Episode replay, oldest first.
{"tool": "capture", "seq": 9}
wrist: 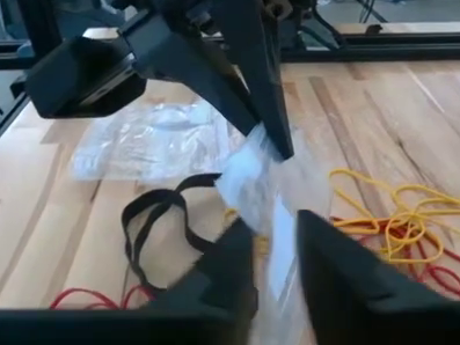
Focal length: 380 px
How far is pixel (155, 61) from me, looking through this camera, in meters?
roughly 0.169 meters
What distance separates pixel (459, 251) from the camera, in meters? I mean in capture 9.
roughly 0.297 meters
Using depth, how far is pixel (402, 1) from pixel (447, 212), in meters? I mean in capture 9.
roughly 3.879 meters
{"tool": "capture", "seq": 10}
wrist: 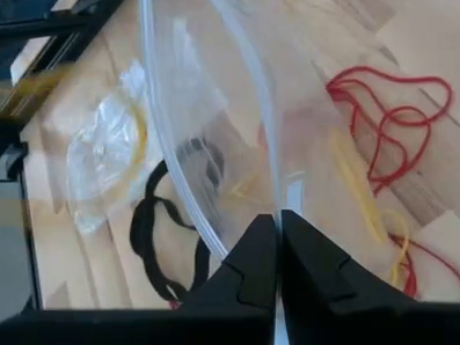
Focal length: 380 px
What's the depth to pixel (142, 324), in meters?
roughly 0.035 meters
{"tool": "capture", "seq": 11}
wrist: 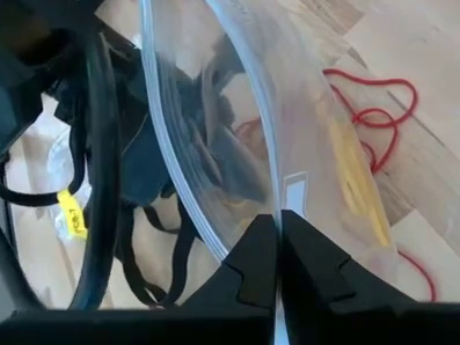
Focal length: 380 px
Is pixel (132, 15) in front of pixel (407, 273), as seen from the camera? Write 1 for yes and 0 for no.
0
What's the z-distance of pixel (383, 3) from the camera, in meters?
roughly 0.268 meters
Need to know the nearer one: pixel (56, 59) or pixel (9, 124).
pixel (9, 124)
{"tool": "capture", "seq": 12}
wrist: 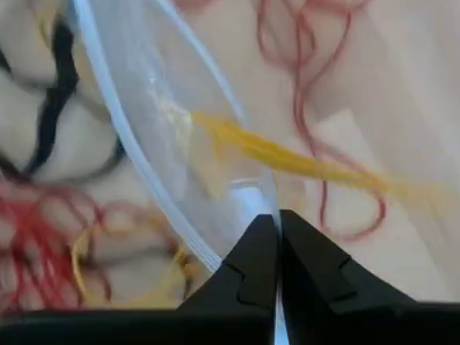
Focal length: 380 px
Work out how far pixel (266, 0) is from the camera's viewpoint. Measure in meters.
roughly 0.230 meters
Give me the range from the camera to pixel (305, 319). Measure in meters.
roughly 0.073 meters
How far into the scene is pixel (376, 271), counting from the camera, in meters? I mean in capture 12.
roughly 0.211 meters
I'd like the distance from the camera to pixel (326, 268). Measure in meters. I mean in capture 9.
roughly 0.084 meters
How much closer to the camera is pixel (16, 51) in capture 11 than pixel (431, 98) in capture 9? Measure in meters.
0.335 meters
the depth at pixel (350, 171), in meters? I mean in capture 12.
roughly 0.217 meters
